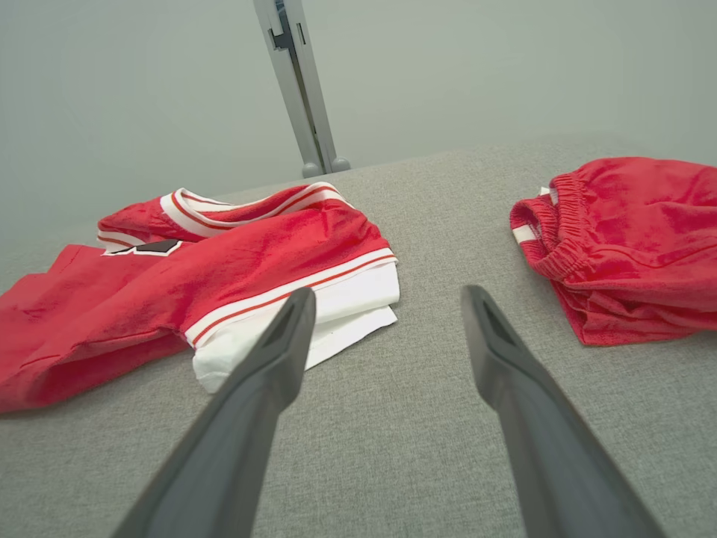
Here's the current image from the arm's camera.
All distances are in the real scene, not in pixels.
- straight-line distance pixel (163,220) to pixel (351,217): 0.153 m
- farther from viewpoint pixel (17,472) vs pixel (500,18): pixel (500,18)
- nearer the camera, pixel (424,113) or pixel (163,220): pixel (163,220)
